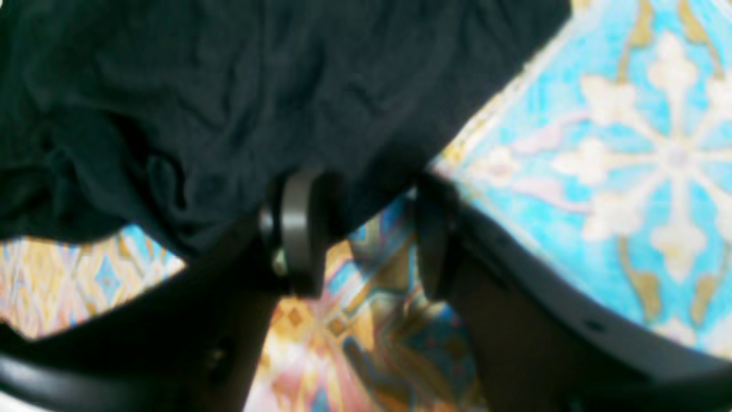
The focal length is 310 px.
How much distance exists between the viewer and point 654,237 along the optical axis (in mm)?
87

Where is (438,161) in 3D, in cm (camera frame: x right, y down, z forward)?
(2.4, -1.5, 10.3)

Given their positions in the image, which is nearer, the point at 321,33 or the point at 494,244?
the point at 494,244

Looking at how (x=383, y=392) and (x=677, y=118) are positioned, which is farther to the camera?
(x=383, y=392)

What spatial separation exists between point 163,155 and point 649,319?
0.206m

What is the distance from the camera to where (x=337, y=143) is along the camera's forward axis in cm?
12.0

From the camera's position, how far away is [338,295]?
0.446 feet

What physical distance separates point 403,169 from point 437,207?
0.023 m

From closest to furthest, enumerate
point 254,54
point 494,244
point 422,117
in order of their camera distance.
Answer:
point 494,244 → point 422,117 → point 254,54

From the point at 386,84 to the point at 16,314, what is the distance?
421mm

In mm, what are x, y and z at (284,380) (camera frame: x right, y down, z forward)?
(-39, 85, 152)

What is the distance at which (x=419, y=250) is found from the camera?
0.361ft

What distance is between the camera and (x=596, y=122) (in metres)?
0.091

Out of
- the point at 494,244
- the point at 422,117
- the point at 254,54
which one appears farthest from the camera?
the point at 254,54

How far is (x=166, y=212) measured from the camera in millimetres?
156

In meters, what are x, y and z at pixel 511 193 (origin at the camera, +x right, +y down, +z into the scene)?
(0.048, -0.004, 0.102)

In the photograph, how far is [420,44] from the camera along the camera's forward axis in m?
0.107

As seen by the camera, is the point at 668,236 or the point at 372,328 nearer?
the point at 668,236

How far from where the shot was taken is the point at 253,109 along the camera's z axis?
0.136 meters

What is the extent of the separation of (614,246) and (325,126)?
4.07 inches

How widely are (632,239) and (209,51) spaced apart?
0.597ft

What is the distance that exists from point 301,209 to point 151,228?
11.6 centimetres

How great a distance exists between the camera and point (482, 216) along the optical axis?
0.088m
